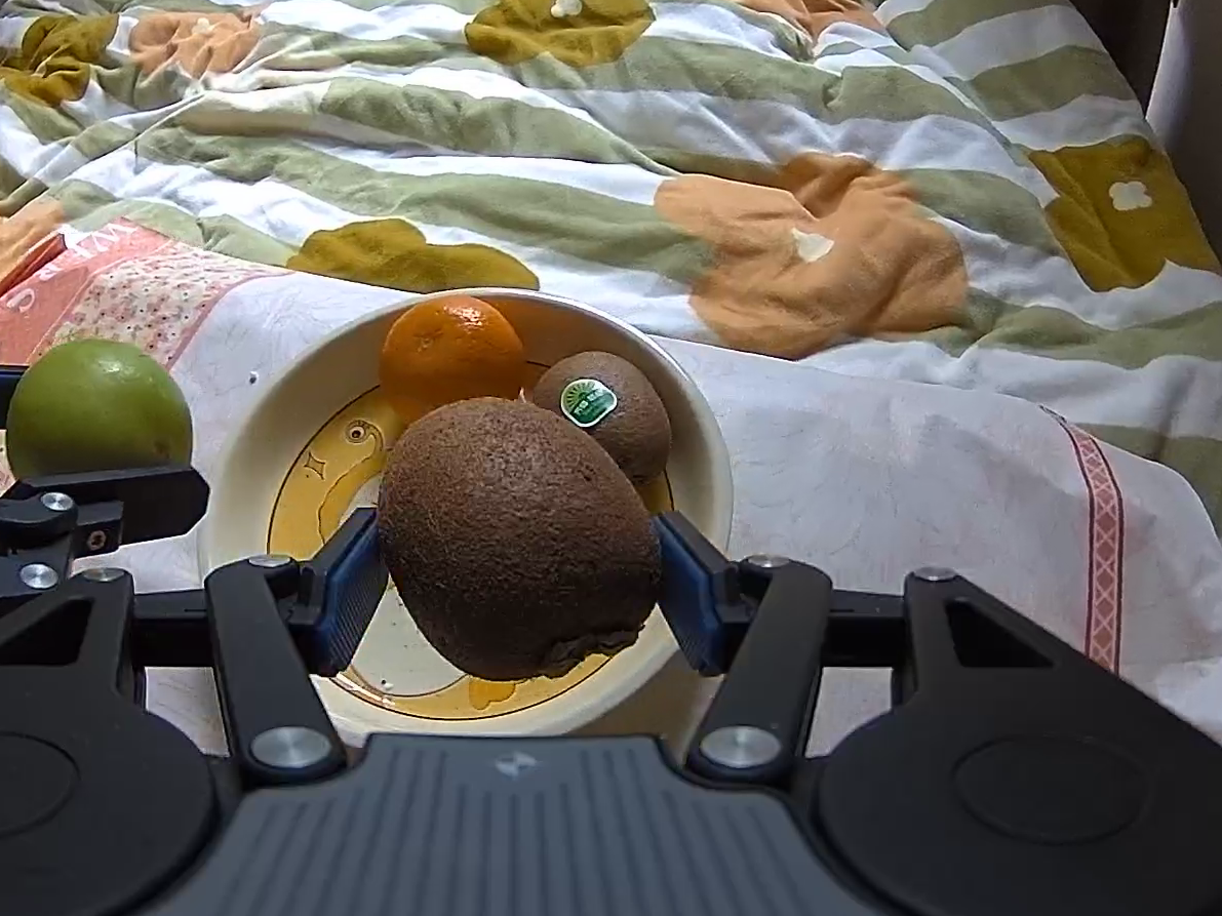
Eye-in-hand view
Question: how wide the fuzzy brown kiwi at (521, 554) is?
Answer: 43 millimetres

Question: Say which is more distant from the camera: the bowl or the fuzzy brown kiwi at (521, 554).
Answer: the bowl

